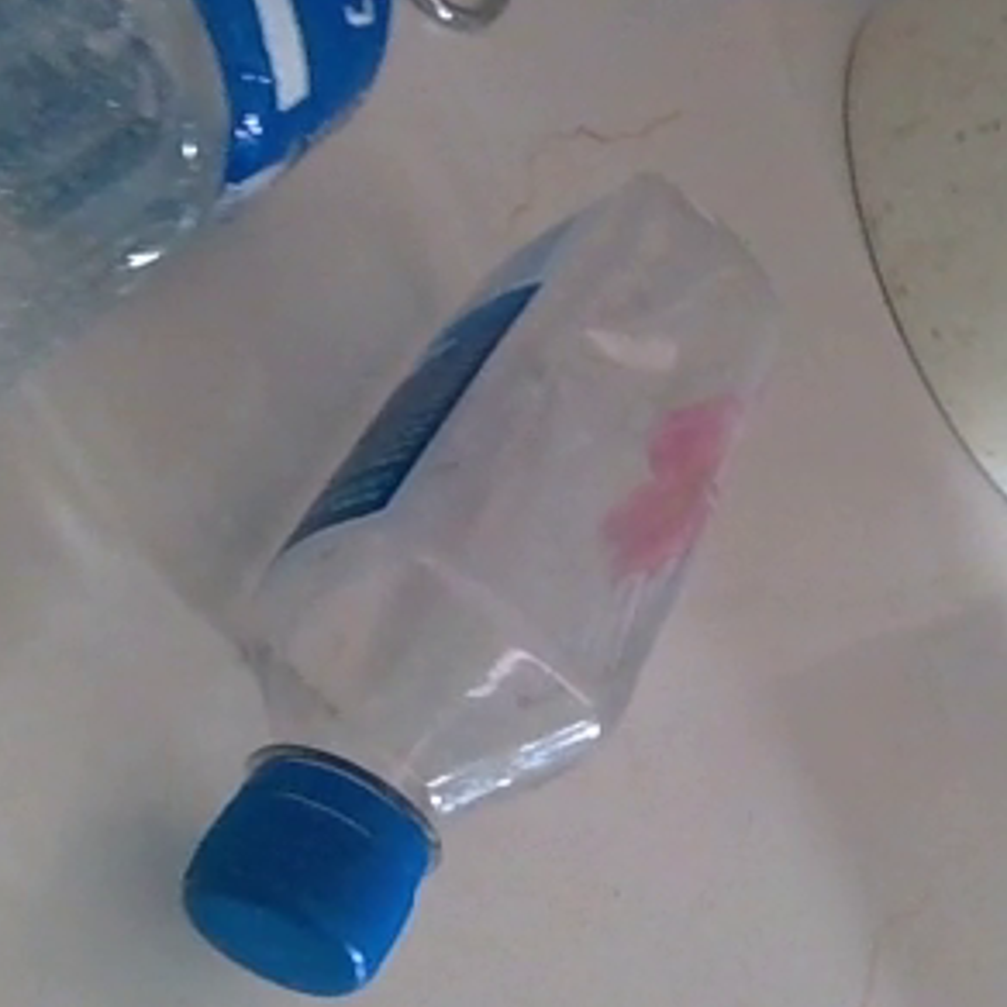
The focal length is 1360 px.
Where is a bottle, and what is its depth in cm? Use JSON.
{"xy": [450, 625], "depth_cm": 20.0}
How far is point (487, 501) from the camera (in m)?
0.208
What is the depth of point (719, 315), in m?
0.263
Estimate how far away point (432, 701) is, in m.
0.199
